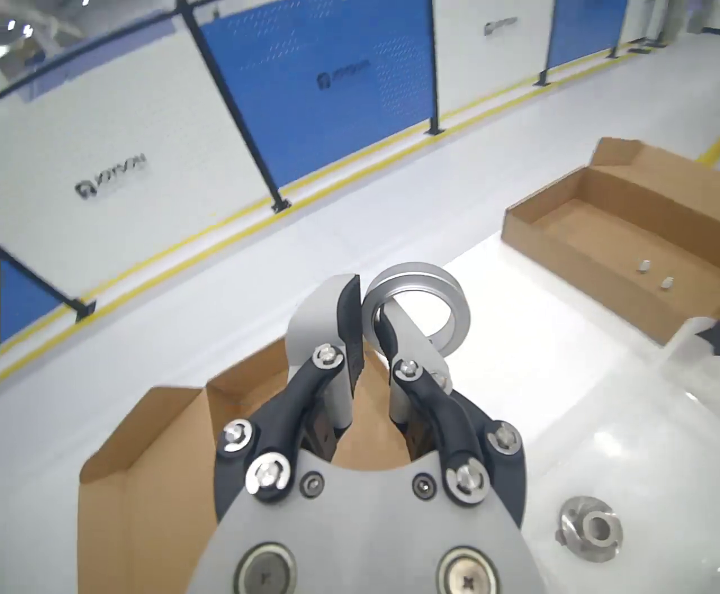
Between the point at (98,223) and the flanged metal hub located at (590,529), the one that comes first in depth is the flanged metal hub located at (590,529).
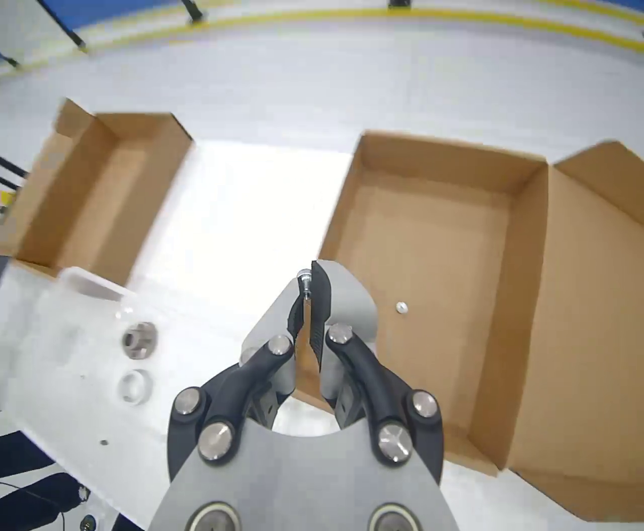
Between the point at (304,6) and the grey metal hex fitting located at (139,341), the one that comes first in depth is the grey metal hex fitting located at (139,341).
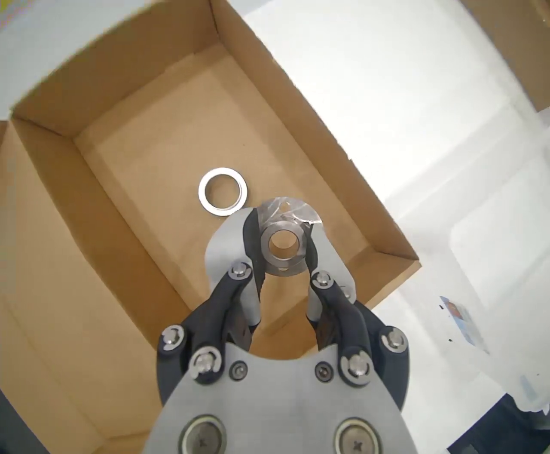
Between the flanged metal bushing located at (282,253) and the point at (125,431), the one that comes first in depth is the flanged metal bushing located at (282,253).
